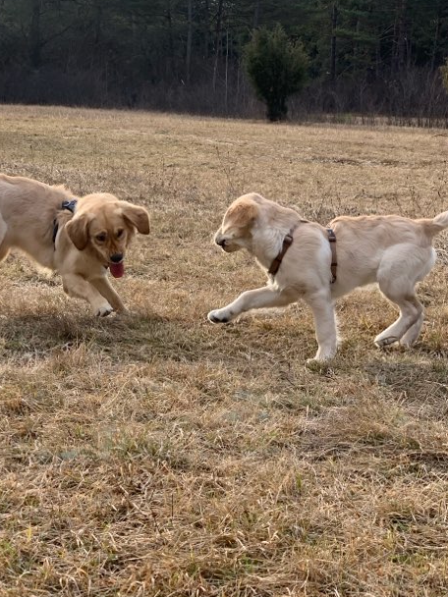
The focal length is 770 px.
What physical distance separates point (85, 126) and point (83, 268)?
17443 mm

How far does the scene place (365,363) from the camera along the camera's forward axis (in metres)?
4.21

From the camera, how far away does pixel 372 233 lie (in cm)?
448

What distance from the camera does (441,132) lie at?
23.8 metres

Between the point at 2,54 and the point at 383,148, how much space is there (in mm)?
32019

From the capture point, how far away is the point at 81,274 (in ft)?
15.7

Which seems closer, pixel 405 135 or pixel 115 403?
pixel 115 403

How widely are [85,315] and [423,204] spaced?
5909 millimetres

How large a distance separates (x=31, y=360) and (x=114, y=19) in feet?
141

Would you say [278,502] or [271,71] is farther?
[271,71]

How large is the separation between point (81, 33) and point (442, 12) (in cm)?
2015

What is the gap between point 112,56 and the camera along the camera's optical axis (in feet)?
148

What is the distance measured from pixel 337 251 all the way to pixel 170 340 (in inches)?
42.3

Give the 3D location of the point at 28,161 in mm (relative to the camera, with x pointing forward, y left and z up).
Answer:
(12555, 3224, 2254)

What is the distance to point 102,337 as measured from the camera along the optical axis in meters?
4.40

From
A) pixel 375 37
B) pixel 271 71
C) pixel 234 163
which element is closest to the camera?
pixel 234 163

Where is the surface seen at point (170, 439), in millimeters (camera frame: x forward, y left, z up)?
(3021, 210, -549)

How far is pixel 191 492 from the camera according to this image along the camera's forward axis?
2.63 meters

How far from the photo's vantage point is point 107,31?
44.0m

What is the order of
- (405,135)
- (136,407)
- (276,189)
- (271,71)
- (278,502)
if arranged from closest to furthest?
(278,502), (136,407), (276,189), (405,135), (271,71)

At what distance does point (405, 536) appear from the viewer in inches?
94.8

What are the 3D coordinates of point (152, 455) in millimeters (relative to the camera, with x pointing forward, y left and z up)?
(2889, 267, -584)

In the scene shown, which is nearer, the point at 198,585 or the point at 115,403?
the point at 198,585
